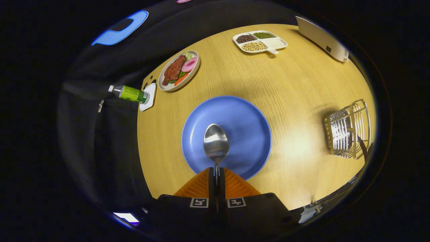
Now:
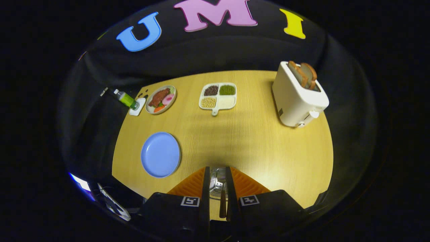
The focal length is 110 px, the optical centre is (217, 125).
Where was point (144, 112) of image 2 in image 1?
[161, 95]
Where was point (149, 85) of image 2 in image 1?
[153, 71]
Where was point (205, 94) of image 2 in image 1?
[241, 42]
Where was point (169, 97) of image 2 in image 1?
[190, 62]
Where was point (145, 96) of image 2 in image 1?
[153, 81]
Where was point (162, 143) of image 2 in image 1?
[216, 117]
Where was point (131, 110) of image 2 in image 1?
[141, 105]
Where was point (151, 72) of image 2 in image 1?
[149, 55]
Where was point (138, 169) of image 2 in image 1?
[186, 178]
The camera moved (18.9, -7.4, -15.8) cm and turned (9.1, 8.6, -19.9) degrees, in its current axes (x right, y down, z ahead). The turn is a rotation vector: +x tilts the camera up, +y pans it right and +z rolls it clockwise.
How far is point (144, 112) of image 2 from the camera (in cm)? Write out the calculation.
Match in image 1: (161, 95)
Lens distortion: too large to triangulate
Depth ≈ 54.9 cm
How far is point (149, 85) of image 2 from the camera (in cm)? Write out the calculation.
Match in image 1: (153, 71)
Lens distortion: too large to triangulate
Depth ≈ 69.4 cm
